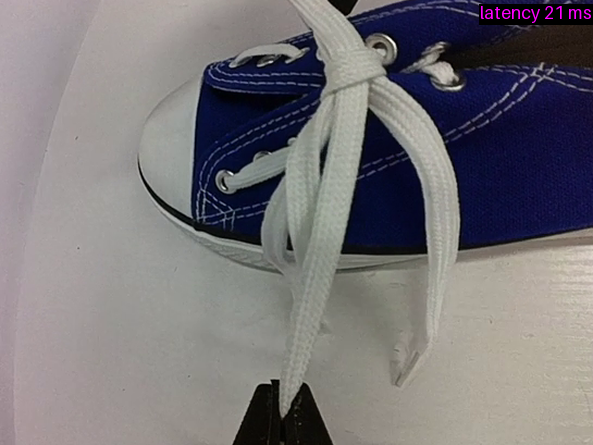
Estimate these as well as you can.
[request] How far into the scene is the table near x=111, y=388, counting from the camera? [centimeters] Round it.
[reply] About 21 centimeters from the camera.
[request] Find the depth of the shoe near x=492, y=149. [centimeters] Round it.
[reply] Roughly 9 centimeters.
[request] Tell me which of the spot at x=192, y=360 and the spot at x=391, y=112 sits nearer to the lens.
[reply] The spot at x=391, y=112.
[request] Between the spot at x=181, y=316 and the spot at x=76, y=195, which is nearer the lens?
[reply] Going with the spot at x=181, y=316.
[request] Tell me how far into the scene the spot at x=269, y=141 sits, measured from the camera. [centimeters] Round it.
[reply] 12 centimeters.
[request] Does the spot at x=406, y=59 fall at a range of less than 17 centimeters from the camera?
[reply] yep
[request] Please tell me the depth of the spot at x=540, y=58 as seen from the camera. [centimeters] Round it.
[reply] Somewhere near 8 centimeters.
